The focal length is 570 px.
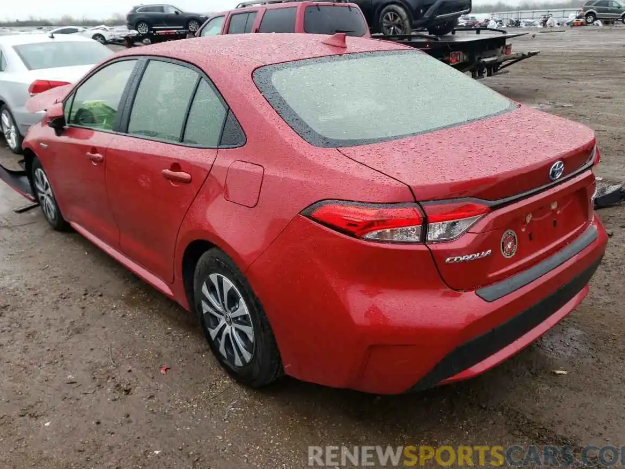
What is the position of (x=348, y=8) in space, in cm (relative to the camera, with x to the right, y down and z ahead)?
(60, -374, 941)

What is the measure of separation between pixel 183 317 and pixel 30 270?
150 cm

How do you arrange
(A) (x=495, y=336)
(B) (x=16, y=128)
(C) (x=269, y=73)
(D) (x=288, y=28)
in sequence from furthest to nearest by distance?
(D) (x=288, y=28) > (B) (x=16, y=128) > (C) (x=269, y=73) > (A) (x=495, y=336)

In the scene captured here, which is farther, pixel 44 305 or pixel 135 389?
pixel 44 305

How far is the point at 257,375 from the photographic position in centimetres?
268

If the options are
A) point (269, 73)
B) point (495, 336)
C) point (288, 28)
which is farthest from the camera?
point (288, 28)

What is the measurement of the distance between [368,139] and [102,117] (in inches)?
81.5

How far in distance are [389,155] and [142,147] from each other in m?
1.54

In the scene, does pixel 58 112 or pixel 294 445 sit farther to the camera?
pixel 58 112

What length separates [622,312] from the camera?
132 inches

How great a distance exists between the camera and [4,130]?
25.7ft

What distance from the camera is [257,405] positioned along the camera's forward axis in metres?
2.73

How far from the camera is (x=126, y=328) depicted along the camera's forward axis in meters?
3.45

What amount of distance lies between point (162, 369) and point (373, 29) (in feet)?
36.6

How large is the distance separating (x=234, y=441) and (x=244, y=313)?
555mm

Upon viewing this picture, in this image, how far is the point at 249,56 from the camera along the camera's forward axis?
2.86 metres

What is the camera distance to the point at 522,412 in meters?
2.60

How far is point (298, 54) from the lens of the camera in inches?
116

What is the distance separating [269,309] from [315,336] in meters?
0.26

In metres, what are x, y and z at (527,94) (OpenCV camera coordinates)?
(4.21, -2.73, 11.12)

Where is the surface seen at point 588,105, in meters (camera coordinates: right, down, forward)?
(4.62, -2.15, 9.51)

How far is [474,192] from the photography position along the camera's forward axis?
2.05m

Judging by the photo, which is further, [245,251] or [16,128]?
[16,128]
